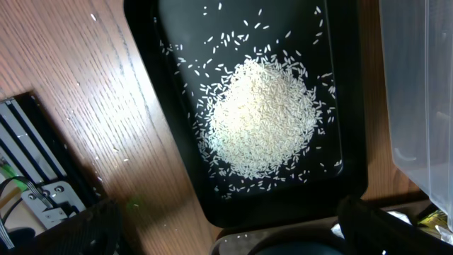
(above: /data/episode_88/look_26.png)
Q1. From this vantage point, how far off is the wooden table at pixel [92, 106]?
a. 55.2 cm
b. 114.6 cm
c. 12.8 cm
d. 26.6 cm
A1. d

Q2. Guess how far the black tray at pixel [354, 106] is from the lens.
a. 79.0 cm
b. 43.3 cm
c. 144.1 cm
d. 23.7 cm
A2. d

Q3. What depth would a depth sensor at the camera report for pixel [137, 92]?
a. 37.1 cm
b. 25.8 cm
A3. b

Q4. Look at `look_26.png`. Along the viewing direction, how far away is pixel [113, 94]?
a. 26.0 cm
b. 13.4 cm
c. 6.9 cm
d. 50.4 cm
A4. a

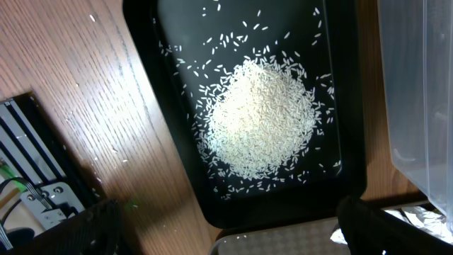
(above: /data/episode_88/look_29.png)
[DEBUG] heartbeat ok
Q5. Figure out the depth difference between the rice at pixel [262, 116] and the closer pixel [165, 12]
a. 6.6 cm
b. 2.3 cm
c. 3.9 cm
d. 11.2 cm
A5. c

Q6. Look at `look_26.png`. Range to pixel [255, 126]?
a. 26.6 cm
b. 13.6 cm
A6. a

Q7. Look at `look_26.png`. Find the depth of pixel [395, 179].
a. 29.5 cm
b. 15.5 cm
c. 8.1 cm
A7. a

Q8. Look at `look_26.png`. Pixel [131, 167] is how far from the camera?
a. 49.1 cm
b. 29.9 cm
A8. b

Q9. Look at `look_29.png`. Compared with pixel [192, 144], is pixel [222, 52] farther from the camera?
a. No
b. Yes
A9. a

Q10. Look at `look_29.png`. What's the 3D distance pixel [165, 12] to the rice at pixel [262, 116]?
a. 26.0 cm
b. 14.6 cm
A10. b

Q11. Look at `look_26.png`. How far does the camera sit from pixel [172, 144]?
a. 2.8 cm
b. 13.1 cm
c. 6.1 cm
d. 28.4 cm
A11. d

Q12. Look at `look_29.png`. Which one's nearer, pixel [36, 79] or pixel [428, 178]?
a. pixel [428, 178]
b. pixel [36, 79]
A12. a

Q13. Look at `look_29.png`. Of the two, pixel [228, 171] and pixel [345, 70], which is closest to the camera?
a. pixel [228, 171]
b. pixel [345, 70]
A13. b

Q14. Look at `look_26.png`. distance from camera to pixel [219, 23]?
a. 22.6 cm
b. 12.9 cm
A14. a

